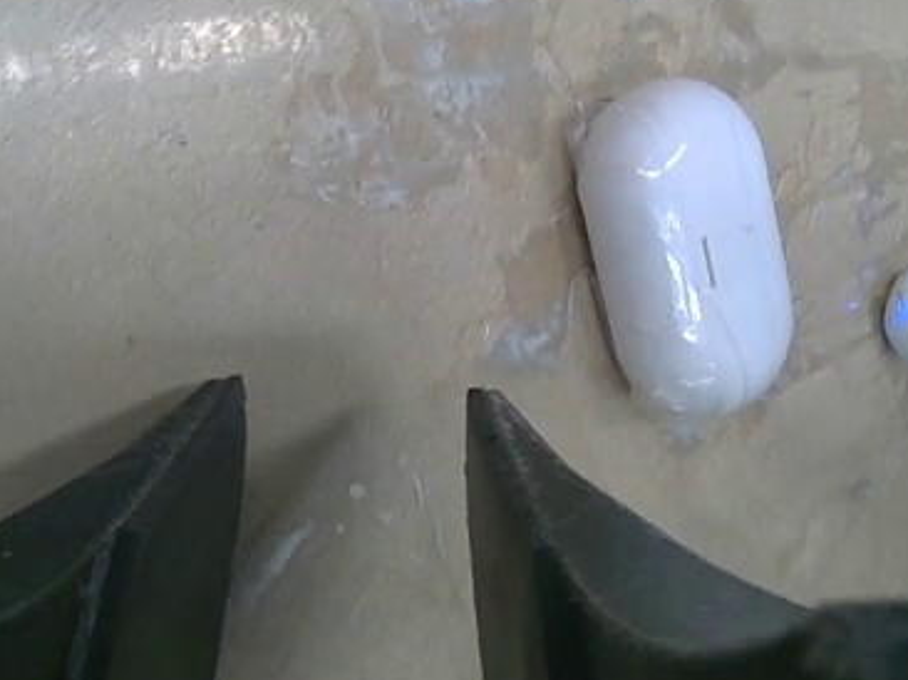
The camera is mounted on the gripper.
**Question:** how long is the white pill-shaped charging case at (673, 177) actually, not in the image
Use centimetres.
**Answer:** about 6.4 cm

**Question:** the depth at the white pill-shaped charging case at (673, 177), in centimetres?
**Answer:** about 17.6 cm

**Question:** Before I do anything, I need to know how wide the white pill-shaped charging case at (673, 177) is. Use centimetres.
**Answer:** about 3.7 cm

